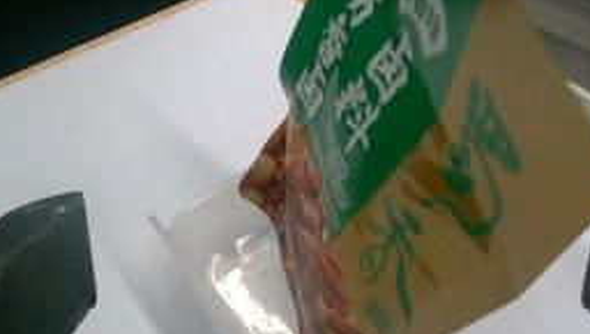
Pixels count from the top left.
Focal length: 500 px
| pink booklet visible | No. |
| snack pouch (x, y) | 418,120 |
